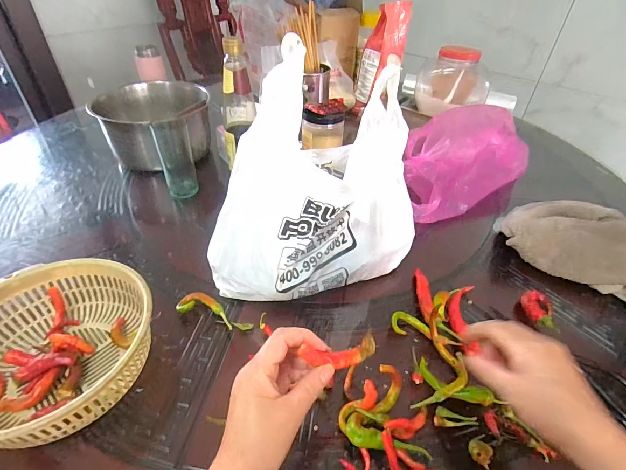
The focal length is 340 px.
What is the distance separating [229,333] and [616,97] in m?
1.34

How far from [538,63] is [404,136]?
1.01 meters

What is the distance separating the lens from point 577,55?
1.07 meters

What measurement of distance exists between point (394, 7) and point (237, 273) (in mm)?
821

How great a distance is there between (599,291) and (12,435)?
68.8 centimetres

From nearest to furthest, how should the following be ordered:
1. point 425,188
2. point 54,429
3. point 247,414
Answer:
1. point 247,414
2. point 54,429
3. point 425,188

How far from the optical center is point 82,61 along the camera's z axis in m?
1.59

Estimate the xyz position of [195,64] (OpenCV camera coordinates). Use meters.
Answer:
(-0.598, -0.868, 1.757)

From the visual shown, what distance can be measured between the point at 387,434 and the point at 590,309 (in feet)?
1.23

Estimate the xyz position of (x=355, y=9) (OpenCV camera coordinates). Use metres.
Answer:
(0.114, -0.607, 0.926)

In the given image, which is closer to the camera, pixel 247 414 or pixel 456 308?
pixel 247 414

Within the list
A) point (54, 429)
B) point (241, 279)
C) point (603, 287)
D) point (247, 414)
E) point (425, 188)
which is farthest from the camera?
point (425, 188)

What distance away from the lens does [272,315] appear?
465mm

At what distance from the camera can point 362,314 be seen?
1.551 feet

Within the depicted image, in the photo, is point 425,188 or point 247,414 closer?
point 247,414

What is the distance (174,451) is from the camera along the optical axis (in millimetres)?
333

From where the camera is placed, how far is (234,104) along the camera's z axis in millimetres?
594

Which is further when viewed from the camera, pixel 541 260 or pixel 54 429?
pixel 541 260

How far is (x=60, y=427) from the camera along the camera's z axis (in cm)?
30.2

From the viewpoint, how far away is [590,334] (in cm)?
45.0

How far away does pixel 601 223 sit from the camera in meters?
0.52

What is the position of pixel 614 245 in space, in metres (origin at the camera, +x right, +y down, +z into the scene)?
(0.437, 0.015, 0.498)

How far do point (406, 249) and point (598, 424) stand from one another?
287 mm
